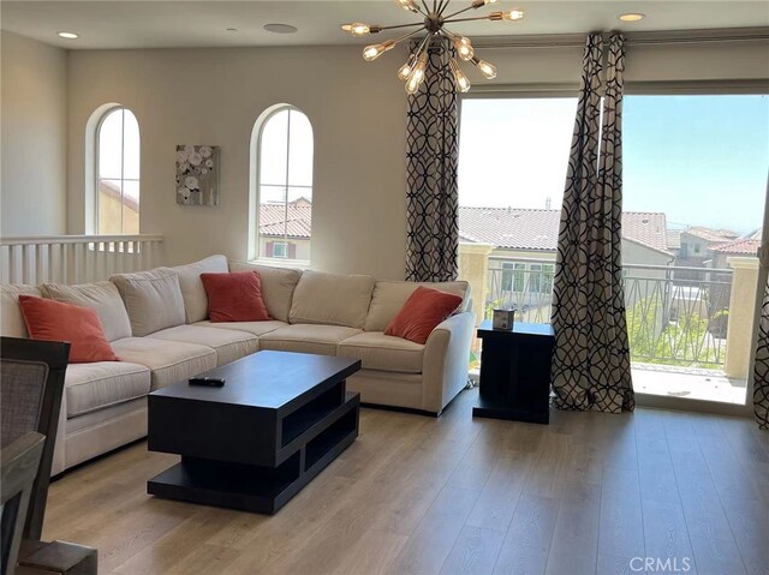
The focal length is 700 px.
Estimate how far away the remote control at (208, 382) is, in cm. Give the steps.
Edge pixels: (188, 380), (224, 383)
Physical span across the view ≈ 17.5 cm
Span in the image = sqrt((224 - 188)^2 + (383 - 380)^2) = 36 px
Distance from the camera = focal length * physical span / span in the image = 700 * 17.5 / 36 = 340.3 cm
